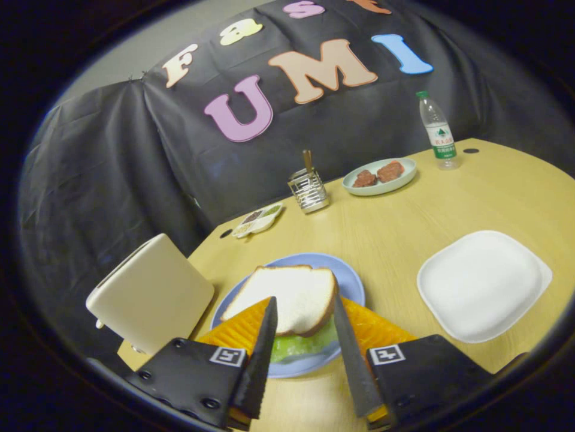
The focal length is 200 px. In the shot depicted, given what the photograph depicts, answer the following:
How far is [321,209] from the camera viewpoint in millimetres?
508

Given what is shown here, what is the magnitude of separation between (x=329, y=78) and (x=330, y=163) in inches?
17.10

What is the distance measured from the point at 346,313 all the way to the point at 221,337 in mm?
77

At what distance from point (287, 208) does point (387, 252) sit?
0.43 meters

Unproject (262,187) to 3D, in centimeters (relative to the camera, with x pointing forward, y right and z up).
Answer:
(89.6, -11.6, 15.1)

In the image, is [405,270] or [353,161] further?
[353,161]

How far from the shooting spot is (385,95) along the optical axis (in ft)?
1.87

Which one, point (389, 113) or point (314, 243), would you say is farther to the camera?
point (389, 113)

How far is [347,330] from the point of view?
0.09 m

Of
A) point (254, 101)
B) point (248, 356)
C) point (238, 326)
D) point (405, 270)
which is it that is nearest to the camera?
point (248, 356)

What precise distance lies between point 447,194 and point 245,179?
80.6 cm

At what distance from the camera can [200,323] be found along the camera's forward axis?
10.90 inches

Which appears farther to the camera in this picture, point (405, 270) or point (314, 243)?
point (314, 243)

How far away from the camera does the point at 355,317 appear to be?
0.333ft

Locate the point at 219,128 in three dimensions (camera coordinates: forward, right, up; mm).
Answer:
(815, -334, 475)

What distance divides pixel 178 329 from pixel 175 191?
2.878ft

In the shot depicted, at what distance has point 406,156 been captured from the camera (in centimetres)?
66.8

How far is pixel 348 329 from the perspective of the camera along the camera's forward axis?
0.284 ft

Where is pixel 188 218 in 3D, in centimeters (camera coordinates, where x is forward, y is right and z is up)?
(96.0, -52.9, -0.8)

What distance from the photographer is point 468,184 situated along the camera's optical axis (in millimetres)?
273

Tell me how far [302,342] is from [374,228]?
24.4 centimetres

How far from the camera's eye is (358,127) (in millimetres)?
675

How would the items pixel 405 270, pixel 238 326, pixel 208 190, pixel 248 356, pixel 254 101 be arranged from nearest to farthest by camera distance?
pixel 248 356
pixel 238 326
pixel 405 270
pixel 254 101
pixel 208 190
